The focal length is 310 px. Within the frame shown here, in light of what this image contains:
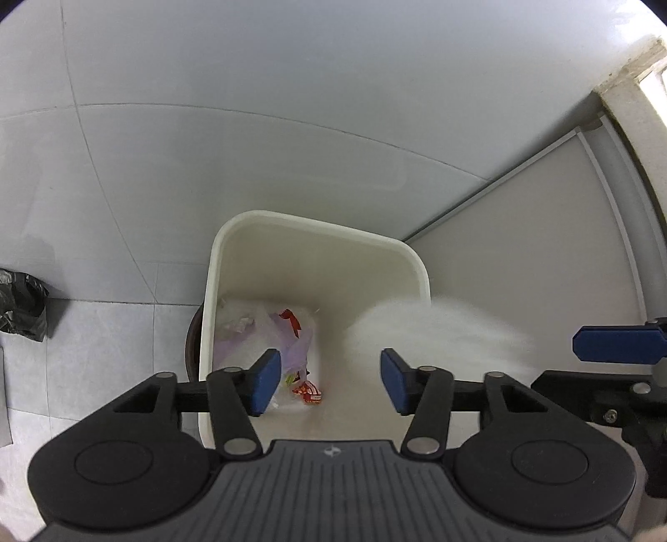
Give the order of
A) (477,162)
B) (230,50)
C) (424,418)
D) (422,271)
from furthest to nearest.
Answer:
(422,271), (477,162), (230,50), (424,418)

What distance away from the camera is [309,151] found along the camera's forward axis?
21.0cm

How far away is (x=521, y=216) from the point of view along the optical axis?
229 mm

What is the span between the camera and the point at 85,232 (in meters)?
0.255

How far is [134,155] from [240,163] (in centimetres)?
8.3

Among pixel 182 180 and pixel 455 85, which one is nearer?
pixel 455 85

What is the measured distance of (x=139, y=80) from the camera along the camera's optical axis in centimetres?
11.8

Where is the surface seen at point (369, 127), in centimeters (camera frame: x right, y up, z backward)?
(2.4, 10.6, -19.0)

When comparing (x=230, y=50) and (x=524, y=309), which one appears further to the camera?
(x=524, y=309)

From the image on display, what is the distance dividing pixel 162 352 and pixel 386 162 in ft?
1.858

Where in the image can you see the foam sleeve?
(417, 329)

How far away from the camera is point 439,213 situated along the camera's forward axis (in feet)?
1.060

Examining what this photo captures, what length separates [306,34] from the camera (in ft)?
0.381

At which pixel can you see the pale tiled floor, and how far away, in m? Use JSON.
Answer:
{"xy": [104, 334], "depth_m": 0.507}

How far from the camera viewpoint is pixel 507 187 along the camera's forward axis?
0.796 ft

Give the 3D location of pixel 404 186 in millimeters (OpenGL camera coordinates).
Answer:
(64, 88, -265)

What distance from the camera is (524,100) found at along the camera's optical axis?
15.6 cm

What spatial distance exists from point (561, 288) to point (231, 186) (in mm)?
279

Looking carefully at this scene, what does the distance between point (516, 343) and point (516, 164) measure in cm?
16.1
